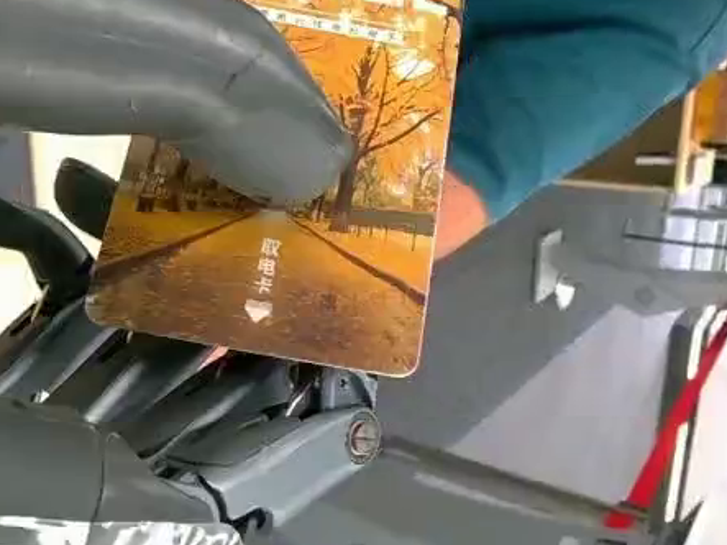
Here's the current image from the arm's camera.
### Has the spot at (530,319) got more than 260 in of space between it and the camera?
Nope.

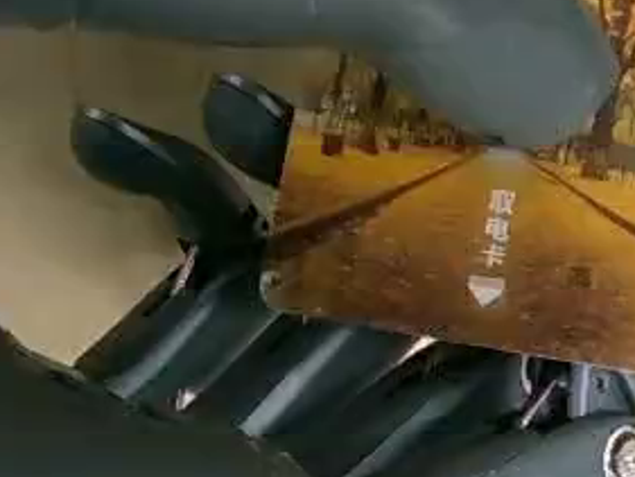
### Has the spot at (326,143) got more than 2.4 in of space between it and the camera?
Yep.

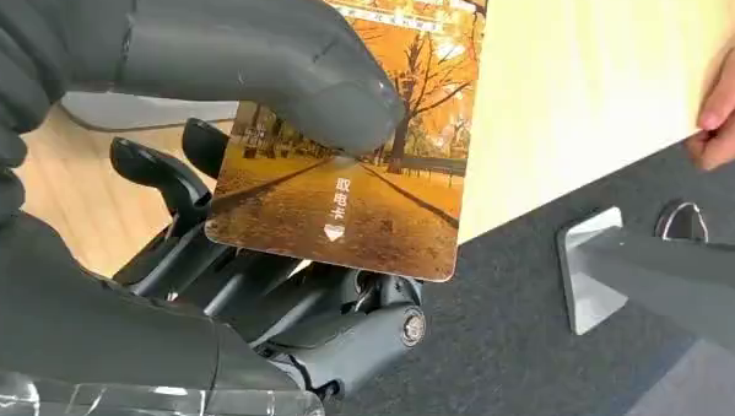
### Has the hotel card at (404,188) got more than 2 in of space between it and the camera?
Yep.

